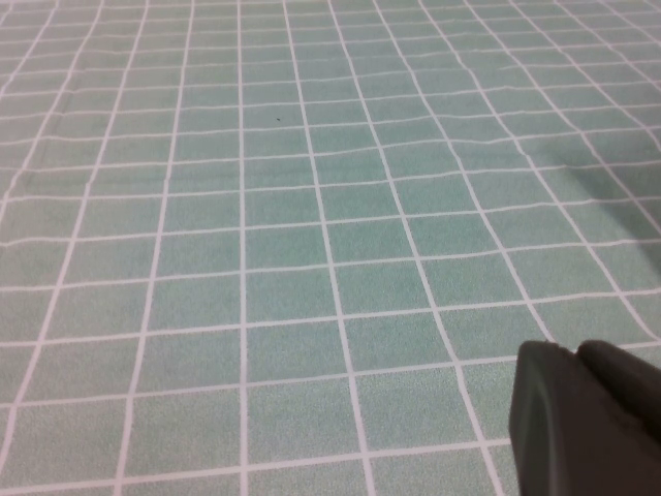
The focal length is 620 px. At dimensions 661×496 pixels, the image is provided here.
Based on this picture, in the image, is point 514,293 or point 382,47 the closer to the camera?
point 514,293

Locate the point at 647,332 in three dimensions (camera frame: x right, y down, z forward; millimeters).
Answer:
(159, 38, 313)

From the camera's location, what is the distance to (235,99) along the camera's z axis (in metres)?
0.517

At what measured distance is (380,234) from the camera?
0.379 m

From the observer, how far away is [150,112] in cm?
50.5

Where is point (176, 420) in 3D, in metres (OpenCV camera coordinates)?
(-0.069, 0.075, 0.286)

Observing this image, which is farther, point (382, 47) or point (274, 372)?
point (382, 47)

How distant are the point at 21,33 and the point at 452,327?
560 millimetres

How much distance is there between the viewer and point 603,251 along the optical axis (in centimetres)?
35.9

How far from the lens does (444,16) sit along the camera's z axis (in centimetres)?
63.6

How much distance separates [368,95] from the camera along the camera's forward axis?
514mm

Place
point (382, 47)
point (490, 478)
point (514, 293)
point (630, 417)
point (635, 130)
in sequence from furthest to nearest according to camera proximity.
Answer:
1. point (382, 47)
2. point (635, 130)
3. point (514, 293)
4. point (490, 478)
5. point (630, 417)

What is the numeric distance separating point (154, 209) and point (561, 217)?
256mm

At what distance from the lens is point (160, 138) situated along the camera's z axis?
47.3 cm

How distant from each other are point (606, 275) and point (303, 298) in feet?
0.547

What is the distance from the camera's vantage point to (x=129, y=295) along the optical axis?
0.348 m

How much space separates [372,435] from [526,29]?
47.3cm

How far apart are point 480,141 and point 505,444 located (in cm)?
25.0

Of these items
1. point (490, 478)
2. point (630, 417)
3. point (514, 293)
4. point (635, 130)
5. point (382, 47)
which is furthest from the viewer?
point (382, 47)

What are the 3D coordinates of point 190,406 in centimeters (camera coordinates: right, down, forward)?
(-6.3, 7.0, 29.1)

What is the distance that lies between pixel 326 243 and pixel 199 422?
13.6cm

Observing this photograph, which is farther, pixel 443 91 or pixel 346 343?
pixel 443 91

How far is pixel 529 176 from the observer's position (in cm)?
41.8
